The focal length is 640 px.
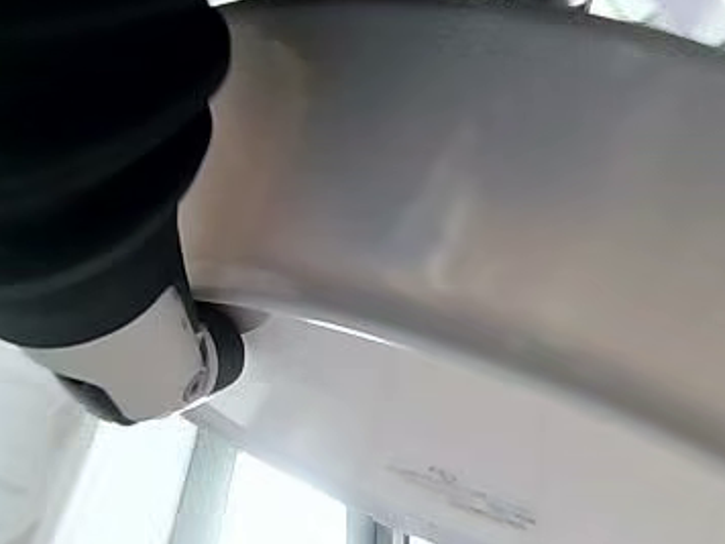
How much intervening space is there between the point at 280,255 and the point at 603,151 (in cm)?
4.6

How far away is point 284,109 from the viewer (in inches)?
3.53

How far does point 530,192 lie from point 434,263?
0.051ft

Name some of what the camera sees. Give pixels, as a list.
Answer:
- dish [579, 241]

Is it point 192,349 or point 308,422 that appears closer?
point 192,349

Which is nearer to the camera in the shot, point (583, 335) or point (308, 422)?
point (583, 335)

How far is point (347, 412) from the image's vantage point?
0.171 m

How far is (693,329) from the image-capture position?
0.288ft

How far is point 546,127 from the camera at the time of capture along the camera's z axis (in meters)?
0.083

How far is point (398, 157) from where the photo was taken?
0.086m

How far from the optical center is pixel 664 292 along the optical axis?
3.41 inches

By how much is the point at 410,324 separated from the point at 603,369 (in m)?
0.026

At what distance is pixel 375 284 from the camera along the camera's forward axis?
0.292 feet

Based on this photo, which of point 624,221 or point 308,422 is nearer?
point 624,221

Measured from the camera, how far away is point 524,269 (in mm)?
86

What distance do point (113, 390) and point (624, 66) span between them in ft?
0.285

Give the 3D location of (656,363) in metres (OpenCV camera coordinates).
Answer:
(0.039, 0.012, 0.088)

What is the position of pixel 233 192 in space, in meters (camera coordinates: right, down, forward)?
(-0.019, -0.012, 0.093)
